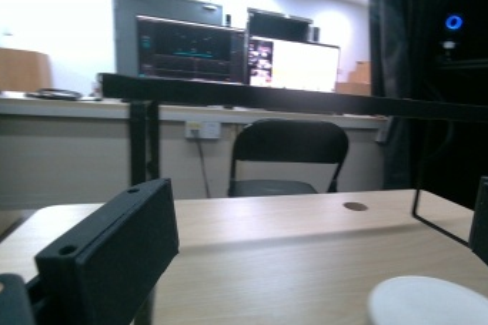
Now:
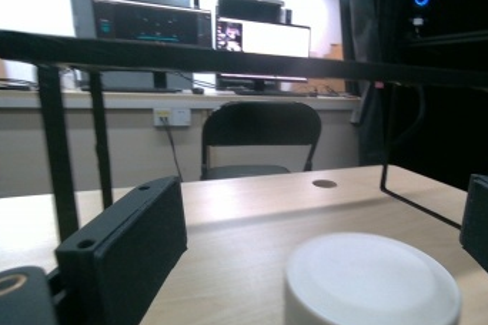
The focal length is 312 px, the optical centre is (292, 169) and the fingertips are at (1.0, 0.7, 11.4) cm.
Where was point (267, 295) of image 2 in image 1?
[291, 321]
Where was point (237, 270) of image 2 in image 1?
[260, 292]
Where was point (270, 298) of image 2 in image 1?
[293, 324]
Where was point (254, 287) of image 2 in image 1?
[275, 312]
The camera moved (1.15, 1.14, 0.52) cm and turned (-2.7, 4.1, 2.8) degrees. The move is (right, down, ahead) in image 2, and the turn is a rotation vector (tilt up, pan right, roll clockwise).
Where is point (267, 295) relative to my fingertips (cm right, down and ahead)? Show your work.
Same point in image 1: (291, 321)
Lens distortion: small
With the camera's turn undone = (291, 321) rotated by (2.7, -4.1, -2.8) degrees = (276, 304)
Disparity in x = 276 - 267 = 9 px, too small to triangulate
Depth ≈ 29.1 cm
Right of the camera ≈ -2.3 cm
Down from the camera ≈ 11.9 cm
From the fingertips = (right, down, depth) - fingertips = (-2.3, 11.9, 29.1) - (1.0, 0.7, 11.4) = (-3.3, 11.2, 17.7) cm
Between the fingers? no
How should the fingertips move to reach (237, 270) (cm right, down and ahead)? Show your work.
Same point in image 1: (260, 292)
Lens distortion: small
With the camera's turn undone = (260, 292) rotated by (2.7, -4.1, -2.8) degrees = (244, 278)
Disparity in y = 278 - 270 = 8 px, too small to triangulate
Depth ≈ 32.7 cm
Right of the camera = (x - centre x) · depth / focal length = (237 - 292) · 32.7 / 312 = -5.8 cm
Down from the camera = (y - centre y) · depth / focal length = (270 - 169) · 32.7 / 312 = 10.6 cm
From the fingertips = (right, down, depth) - fingertips = (-5.8, 10.6, 32.7) - (1.0, 0.7, 11.4) = (-6.8, 9.9, 21.3) cm
Between the fingers? no
